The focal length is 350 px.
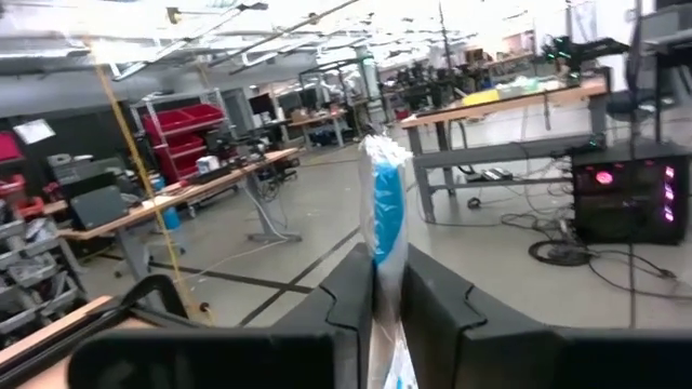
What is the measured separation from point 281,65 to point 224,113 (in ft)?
3.81

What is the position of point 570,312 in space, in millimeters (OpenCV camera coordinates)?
(958, 503, 1488)

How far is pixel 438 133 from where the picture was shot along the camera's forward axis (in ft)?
9.13

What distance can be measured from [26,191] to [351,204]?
2.53 metres

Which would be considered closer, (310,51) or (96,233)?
(96,233)

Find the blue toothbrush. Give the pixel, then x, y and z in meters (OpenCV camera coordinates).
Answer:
(387, 242), at (0.010, 0.012, 0.089)

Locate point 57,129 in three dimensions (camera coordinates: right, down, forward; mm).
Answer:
(-3373, -779, 4021)

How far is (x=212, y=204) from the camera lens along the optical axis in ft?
16.99

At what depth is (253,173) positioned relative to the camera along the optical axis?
2948 millimetres

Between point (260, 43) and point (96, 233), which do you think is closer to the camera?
point (96, 233)

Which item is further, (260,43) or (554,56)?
(260,43)

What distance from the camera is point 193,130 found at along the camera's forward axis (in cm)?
488.0

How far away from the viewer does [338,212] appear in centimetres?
351.6

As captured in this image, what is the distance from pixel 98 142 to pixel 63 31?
123.7 centimetres

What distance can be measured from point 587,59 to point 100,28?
4930 millimetres

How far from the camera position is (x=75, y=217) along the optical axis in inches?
72.28

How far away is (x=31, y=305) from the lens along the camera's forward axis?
171.0 cm

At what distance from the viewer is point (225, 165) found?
2695 mm
